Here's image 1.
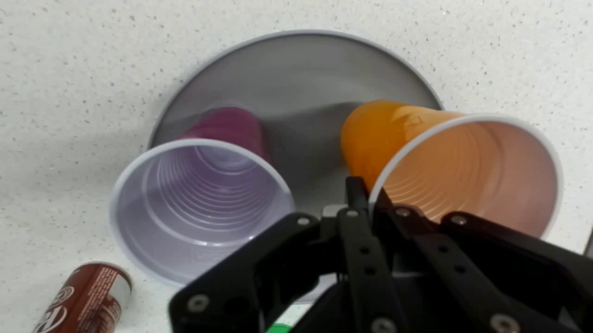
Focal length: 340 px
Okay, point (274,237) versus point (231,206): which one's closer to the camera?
point (274,237)
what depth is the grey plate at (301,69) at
about 26.0 cm
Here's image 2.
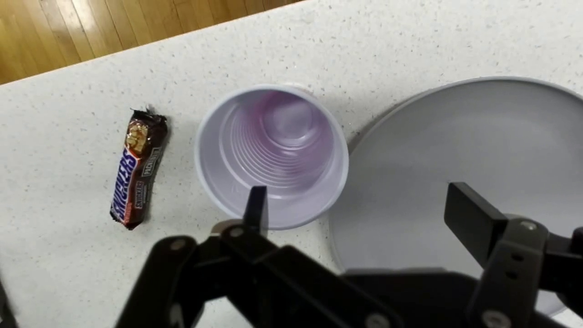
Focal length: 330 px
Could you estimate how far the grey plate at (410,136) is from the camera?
about 29.8 cm
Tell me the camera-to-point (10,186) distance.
about 37.0 cm
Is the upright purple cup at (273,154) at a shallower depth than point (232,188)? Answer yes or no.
no
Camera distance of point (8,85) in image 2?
about 32.9 cm
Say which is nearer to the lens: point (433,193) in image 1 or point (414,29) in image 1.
point (433,193) in image 1
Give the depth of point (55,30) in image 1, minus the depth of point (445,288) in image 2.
14.7 cm
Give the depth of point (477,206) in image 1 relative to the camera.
about 19.4 cm
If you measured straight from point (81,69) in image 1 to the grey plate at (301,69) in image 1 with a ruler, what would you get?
about 16.1 cm
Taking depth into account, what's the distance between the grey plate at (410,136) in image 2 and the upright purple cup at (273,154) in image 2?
about 12.4 cm
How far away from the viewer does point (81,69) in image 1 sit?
about 24.7 cm
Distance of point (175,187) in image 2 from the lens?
about 34.7 cm
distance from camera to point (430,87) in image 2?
about 28.6 cm
